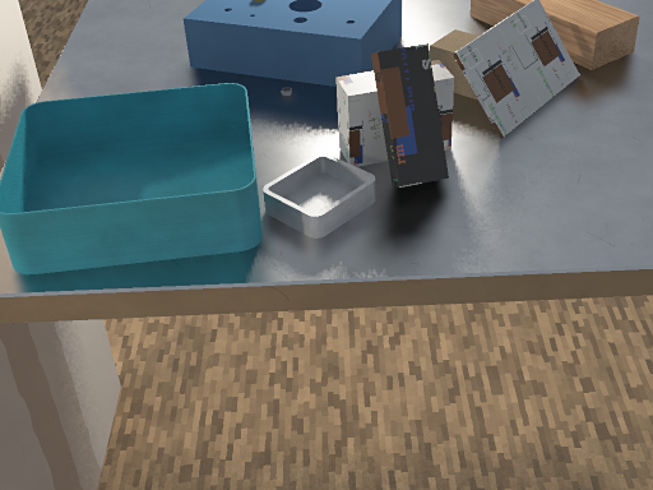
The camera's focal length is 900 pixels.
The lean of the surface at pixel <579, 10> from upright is 90 degrees.
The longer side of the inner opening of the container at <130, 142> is 8 inches.
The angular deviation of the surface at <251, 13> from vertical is 90 degrees.
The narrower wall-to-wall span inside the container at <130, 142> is 7 inches.
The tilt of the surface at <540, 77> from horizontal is 52 degrees.
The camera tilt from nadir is 53 degrees.
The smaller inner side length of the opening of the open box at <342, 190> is 2 inches.
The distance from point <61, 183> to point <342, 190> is 10 inches.
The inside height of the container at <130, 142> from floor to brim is 2 inches.
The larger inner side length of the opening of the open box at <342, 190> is 3 inches.
